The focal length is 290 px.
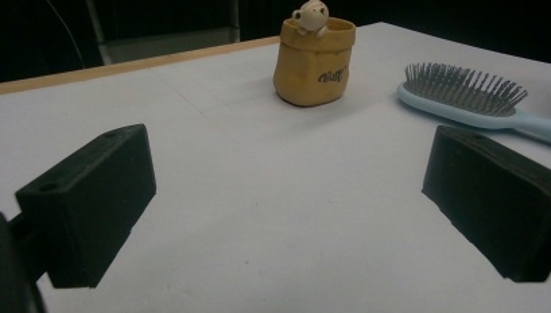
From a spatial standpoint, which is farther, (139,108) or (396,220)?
(139,108)

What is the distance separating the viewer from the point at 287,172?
0.751 feet

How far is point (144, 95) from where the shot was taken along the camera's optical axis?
327mm

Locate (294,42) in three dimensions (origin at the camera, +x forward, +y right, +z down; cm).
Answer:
(28.5, 1.8, -11.1)

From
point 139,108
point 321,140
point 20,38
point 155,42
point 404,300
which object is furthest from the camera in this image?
point 155,42

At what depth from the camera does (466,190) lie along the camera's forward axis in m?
0.081

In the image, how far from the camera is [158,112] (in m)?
0.295

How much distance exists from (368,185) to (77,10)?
163.5 centimetres

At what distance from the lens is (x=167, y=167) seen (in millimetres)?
226

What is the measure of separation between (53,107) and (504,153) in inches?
14.33

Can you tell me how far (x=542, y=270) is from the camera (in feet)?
0.210

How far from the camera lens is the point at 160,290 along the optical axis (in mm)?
148

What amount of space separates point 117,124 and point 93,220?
0.241 meters

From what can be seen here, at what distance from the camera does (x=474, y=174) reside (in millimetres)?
77

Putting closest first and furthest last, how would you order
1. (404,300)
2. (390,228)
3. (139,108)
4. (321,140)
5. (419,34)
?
1. (404,300)
2. (390,228)
3. (321,140)
4. (139,108)
5. (419,34)

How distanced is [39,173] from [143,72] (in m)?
0.209

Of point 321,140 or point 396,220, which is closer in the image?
point 396,220

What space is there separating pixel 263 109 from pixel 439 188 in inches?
9.25

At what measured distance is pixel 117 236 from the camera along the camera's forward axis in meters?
0.072

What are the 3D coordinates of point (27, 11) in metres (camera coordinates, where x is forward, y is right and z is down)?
(1.242, -1.061, -0.620)

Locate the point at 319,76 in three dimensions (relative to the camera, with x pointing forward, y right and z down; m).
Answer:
(0.296, 0.045, -0.081)

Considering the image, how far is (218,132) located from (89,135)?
0.371 feet
